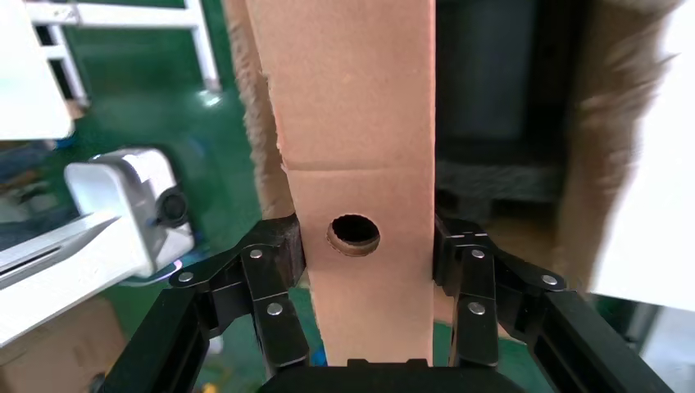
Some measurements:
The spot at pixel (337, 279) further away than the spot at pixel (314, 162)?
yes

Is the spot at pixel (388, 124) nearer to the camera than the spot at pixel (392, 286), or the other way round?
the spot at pixel (388, 124)

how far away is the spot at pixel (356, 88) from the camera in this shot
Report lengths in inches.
4.6 in

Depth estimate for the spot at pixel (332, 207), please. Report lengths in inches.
5.5 in

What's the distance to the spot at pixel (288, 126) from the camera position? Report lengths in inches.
4.9 in

